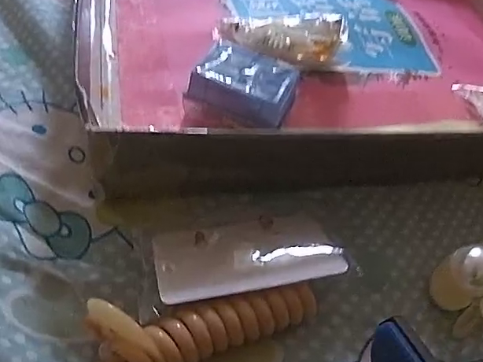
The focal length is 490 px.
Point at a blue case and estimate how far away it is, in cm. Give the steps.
Location: (241, 83)
Edges: (195, 67), (292, 104)
Size in the image = sqrt((292 - 195)^2 + (104 - 67)^2) = 104 px
Real size: about 4.3 cm
Distance = focal length * real size / size in the image = 490 * 4.3 / 104 = 20.3 cm
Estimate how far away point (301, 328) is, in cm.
16.1
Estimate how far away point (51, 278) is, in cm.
16.7
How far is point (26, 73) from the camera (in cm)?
22.5
